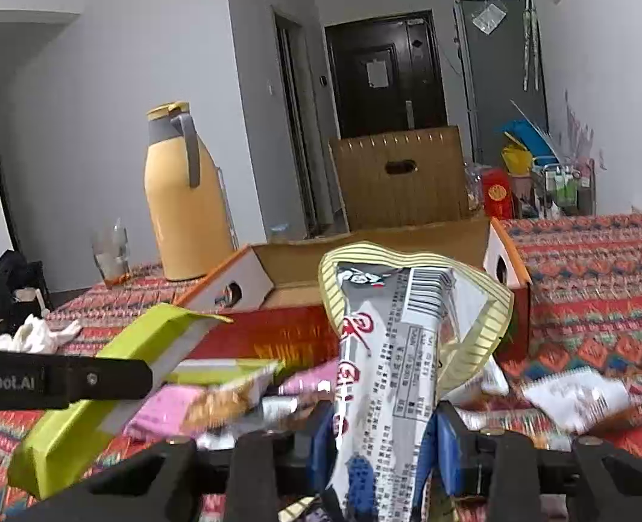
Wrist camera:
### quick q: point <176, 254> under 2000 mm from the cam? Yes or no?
Yes

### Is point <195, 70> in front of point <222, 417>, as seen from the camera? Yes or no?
No

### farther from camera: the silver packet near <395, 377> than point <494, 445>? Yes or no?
Yes

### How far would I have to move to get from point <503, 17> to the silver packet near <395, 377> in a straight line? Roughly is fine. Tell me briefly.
Approximately 3256 mm.

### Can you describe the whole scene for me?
A gripper with black and blue fingers is holding up a snack-style wrapper over a table covered with a patterned red cloth. More packets, an open cardboard box and a large jug sit on the table. Behind it are pale walls, a dark door and a cluttered corner.

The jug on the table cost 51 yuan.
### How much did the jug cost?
The jug cost 51 yuan.

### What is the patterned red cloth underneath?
The patterned red cloth is under the open cardboard box, the jug and the scattered packets.

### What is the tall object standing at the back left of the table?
A yellow-orange thermos jug

